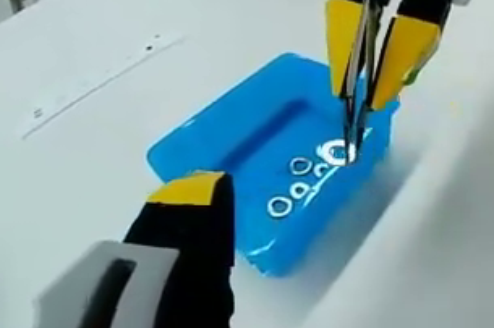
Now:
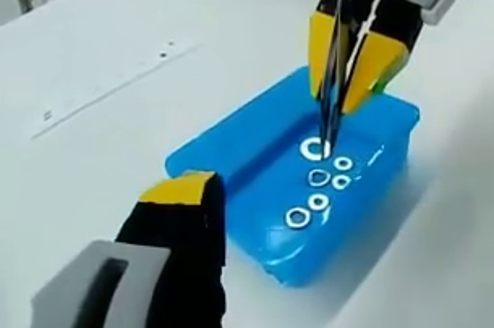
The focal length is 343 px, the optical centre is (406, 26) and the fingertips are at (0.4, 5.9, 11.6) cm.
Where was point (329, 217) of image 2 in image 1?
[309, 205]
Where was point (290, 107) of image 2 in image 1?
[273, 95]
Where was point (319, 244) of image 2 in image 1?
[300, 233]
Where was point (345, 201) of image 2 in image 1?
[327, 189]
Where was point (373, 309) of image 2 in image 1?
[366, 303]
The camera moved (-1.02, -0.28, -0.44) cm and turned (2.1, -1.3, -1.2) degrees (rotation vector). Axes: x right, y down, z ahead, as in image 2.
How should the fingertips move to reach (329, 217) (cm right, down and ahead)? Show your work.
Match in image 1: (309, 205)
Lens distortion: too large to triangulate
Depth by eye ~ 17.1 cm
Right of the camera ~ -4.4 cm
Down from the camera ~ 11.0 cm
Offset = (right, down, depth) - fingertips = (-4.4, 11.0, 17.1) - (0.4, 5.9, 11.6) = (-4.8, 5.1, 5.5) cm
Between the fingers? no
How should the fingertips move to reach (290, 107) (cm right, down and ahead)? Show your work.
Match in image 1: (273, 95)
Lens distortion: too large to triangulate
Depth by eye ~ 29.1 cm
Right of the camera ~ -10.4 cm
Down from the camera ~ 7.3 cm
Offset = (right, down, depth) - fingertips = (-10.4, 7.3, 29.1) - (0.4, 5.9, 11.6) = (-10.8, 1.4, 17.5) cm
Between the fingers? no
